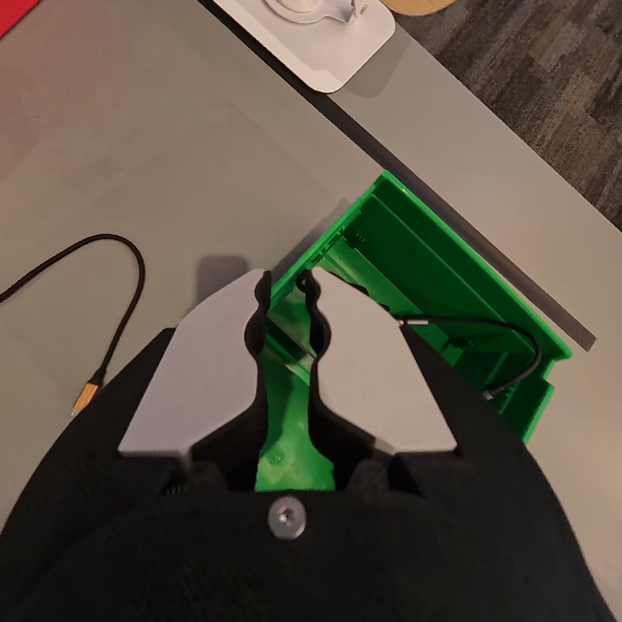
> Is the rectangular green plastic bin at <449, 281> more distant from the camera than 130 millimeters? Answer yes or no.
yes
> How far into the scene is the grey worktop at <156, 155>, counting from the camera? Roughly is fine.
300 millimeters, roughly.
> Can you tell how far the spot at pixel <235, 481> is from the camera? Roughly is fine.
That's 286 millimeters.
> Tell which is farther away: the spot at pixel <61, 376> or the spot at pixel <479, 230>.
The farther one is the spot at pixel <479, 230>.
